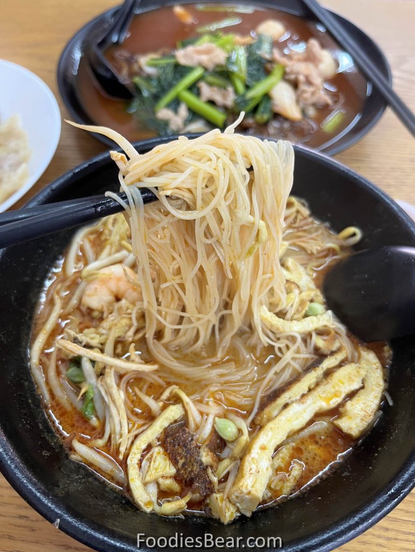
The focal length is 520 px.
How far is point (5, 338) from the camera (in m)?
0.23
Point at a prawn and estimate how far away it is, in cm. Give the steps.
Pixel: (111, 288)
Edges: (82, 299), (136, 278)
Apparent span = √((136 − 82)² + (299 − 278)²) = 58 px
Real span ≈ 2.9 cm
Depth = focal length × real span ÷ apparent span = 520 × 2.9 ÷ 58 = 26.0 cm
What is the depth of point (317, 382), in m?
0.24
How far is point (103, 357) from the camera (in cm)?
23.4
